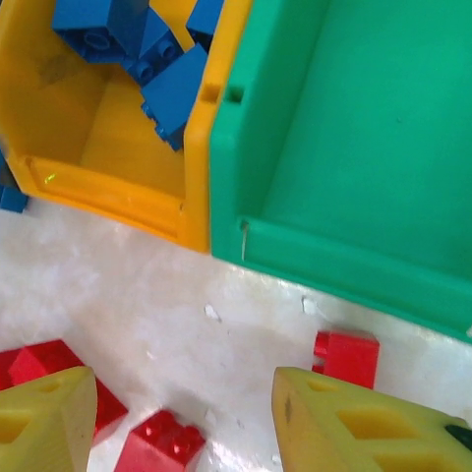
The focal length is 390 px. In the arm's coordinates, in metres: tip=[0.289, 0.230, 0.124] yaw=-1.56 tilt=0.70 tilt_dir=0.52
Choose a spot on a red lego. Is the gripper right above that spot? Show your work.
Red lego: at (160, 444)
Going straight down, the gripper lands at: (268, 339)
Offset right in the image ≈ -0.048 m
Offset up in the image ≈ -0.047 m
Image right, in the arm's axes = (cos(yaw), sin(yaw)) = (cos(-1.56), sin(-1.56)) = (0.011, -1.000)
Image up, in the arm's axes = (-sin(yaw), cos(yaw)) = (1.000, 0.011)
Move = offset right * image right + offset up * image up = -0.048 * (0.011, -1.000) + (-0.047) * (1.000, 0.011) = (-0.048, 0.047) m
Goal = tip + move = (0.289, 0.230) + (-0.048, 0.047) = (0.241, 0.277) m
Length of the move = sqrt((-0.048)^2 + 0.047^2) = 0.067 m
Lined up (within 0.02 m)? 0.067 >= 0.02, so no
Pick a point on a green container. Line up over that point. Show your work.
Green container: at (353, 143)
Going straight down, the gripper lands at: (268, 339)
Offset right in the image ≈ 0.046 m
Offset up in the image ≈ 0.097 m
Image right, in the arm's axes = (cos(yaw), sin(yaw)) = (cos(-1.56), sin(-1.56)) = (0.011, -1.000)
Image up, in the arm's axes = (-sin(yaw), cos(yaw)) = (1.000, 0.011)
Move = offset right * image right + offset up * image up = 0.046 * (0.011, -1.000) + 0.097 * (1.000, 0.011) = (0.098, -0.045) m
Goal = tip + move = (0.289, 0.230) + (0.098, -0.045) = (0.387, 0.185) m
Length of the move = sqrt(0.098^2 + (-0.045)^2) = 0.108 m
Already lined up (within 0.02 m)? 0.108 >= 0.02, so no
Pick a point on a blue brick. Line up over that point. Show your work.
Blue brick: at (104, 29)
Going straight down, the gripper lands at: (268, 339)
Offset right in the image ≈ -0.061 m
Offset up in the image ≈ 0.150 m
Image right, in the arm's axes = (cos(yaw), sin(yaw)) = (cos(-1.56), sin(-1.56)) = (0.011, -1.000)
Image up, in the arm's axes = (-sin(yaw), cos(yaw)) = (1.000, 0.011)
Move = offset right * image right + offset up * image up = -0.061 * (0.011, -1.000) + 0.150 * (1.000, 0.011) = (0.149, 0.063) m
Goal = tip + move = (0.289, 0.230) + (0.149, 0.063) = (0.438, 0.293) m
Length of the move = sqrt(0.149^2 + 0.063^2) = 0.162 m
Already lined up (within 0.02 m)? 0.162 >= 0.02, so no
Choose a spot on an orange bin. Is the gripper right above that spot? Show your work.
Orange bin: at (82, 147)
Going straight down, the gripper lands at: (268, 339)
Offset right in the image ≈ -0.110 m
Offset up in the image ≈ 0.115 m
Image right, in the arm's axes = (cos(yaw), sin(yaw)) = (cos(-1.56), sin(-1.56)) = (0.011, -1.000)
Image up, in the arm's axes = (-sin(yaw), cos(yaw)) = (1.000, 0.011)
Move = offset right * image right + offset up * image up = -0.110 * (0.011, -1.000) + 0.115 * (1.000, 0.011) = (0.114, 0.111) m
Goal = tip + move = (0.289, 0.230) + (0.114, 0.111) = (0.403, 0.341) m
Length of the move = sqrt(0.114^2 + 0.111^2) = 0.159 m
Lined up (within 0.02 m)? 0.159 >= 0.02, so no
